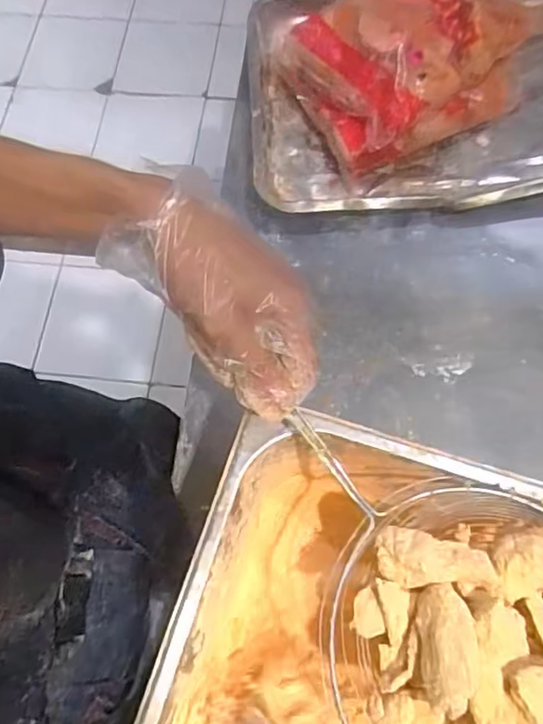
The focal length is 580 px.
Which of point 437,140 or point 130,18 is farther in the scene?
point 130,18

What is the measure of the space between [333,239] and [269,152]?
11.7 centimetres

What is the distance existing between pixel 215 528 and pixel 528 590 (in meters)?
0.188

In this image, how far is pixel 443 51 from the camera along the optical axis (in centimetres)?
52.4

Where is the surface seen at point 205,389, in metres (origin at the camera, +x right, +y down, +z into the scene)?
(-0.061, 0.024, 0.538)

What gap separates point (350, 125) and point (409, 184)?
86mm

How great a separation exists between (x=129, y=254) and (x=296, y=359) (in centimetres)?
11.1

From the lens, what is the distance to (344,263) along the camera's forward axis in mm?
562

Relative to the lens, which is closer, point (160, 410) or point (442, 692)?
point (442, 692)

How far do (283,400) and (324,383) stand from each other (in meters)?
0.196

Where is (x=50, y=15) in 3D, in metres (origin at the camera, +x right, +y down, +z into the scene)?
(-0.674, -1.061, 1.698)

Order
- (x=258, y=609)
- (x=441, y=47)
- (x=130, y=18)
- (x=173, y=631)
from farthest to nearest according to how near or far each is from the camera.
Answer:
(x=130, y=18) > (x=441, y=47) > (x=258, y=609) > (x=173, y=631)

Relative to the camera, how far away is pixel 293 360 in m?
0.336

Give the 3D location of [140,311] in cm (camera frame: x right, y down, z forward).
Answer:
(-32.5, -12.9, 143.3)

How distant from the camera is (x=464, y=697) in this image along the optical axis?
30.5 cm

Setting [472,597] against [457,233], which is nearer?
[472,597]

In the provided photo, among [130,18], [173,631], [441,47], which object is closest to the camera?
[173,631]

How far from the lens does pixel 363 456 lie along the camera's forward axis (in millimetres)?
385

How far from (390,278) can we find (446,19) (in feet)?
0.806

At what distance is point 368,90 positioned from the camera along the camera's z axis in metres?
0.517

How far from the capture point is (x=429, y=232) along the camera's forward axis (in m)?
0.569

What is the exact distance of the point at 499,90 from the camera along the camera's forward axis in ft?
1.866

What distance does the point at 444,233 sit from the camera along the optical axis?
1.863 ft
